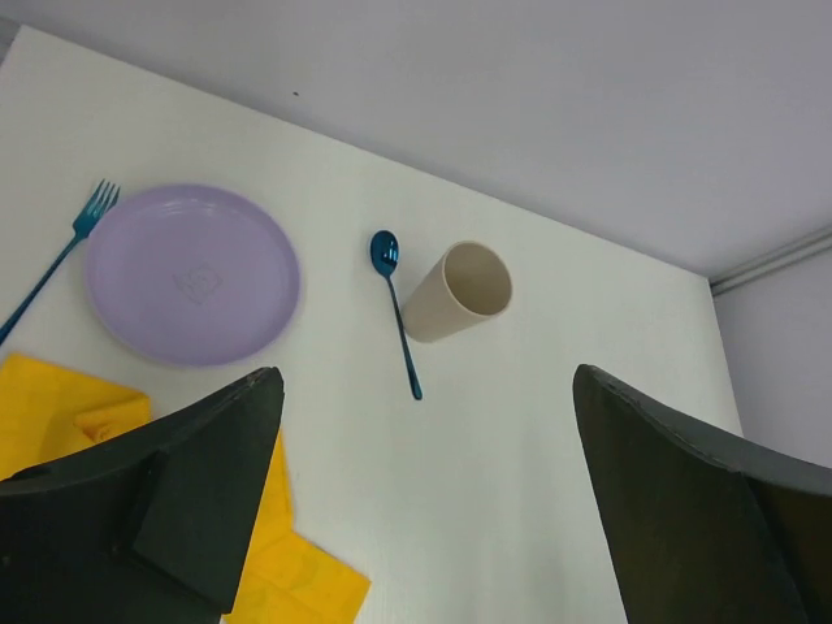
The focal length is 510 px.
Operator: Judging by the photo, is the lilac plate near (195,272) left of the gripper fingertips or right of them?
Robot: left
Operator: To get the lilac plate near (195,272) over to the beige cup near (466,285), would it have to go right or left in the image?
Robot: right
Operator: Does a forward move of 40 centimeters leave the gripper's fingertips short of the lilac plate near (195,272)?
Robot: no
